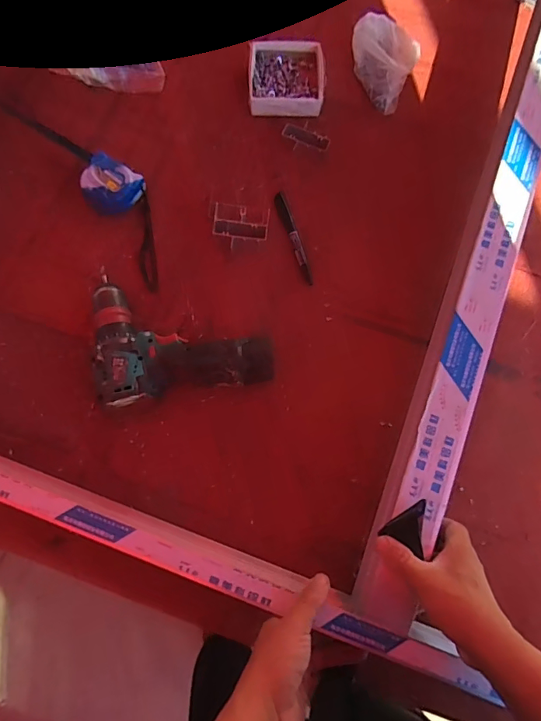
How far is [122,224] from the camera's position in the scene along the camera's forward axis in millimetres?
598

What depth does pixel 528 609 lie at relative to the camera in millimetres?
493

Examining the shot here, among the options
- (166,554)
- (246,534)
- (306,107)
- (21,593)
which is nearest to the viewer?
(166,554)

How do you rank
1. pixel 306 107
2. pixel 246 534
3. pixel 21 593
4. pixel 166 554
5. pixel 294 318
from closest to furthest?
pixel 166 554
pixel 246 534
pixel 294 318
pixel 306 107
pixel 21 593

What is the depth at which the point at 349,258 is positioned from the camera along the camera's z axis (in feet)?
1.919

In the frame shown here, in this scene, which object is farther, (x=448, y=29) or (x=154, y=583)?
(x=448, y=29)

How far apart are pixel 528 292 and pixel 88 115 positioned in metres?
0.638

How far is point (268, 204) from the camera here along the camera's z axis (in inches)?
23.33

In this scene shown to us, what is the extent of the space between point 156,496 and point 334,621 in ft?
0.746

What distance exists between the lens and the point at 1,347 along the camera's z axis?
0.559m

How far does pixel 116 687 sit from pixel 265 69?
1.333 metres

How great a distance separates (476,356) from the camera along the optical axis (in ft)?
1.555

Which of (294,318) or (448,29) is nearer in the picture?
(294,318)

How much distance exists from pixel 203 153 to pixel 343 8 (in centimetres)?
33.3

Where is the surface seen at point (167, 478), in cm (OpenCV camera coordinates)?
(-11.8, 13.5, 52.4)

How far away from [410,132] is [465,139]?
7.4cm

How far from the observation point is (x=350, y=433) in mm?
538

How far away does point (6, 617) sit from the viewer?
3.619 ft

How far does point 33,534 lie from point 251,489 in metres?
0.256

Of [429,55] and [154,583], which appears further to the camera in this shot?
[429,55]

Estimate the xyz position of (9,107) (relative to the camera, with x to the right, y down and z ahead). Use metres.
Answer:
(-0.361, -0.351, 0.632)

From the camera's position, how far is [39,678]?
1.075 meters

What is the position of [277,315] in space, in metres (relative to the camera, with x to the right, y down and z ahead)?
(0.008, -0.056, 0.558)
